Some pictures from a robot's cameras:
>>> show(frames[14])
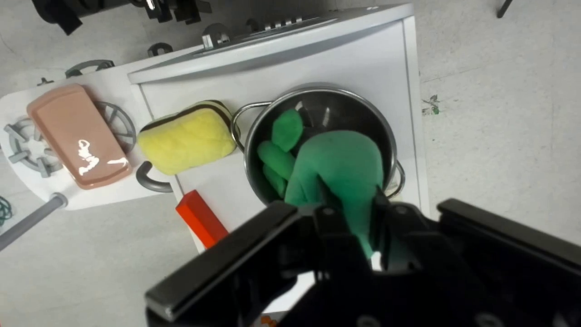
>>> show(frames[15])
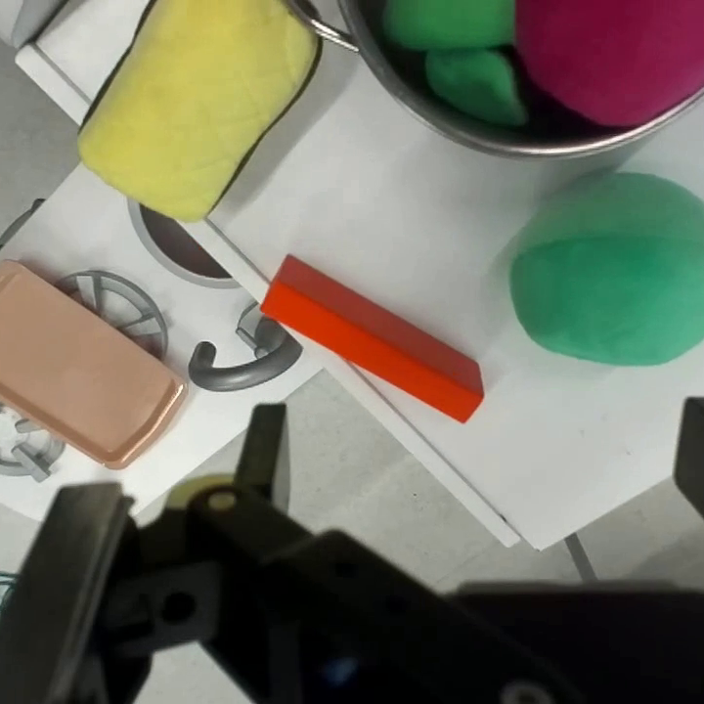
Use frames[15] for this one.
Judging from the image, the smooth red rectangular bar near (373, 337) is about 89 millimeters long.
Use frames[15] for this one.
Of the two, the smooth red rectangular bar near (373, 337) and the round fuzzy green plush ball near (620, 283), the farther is the smooth red rectangular bar.
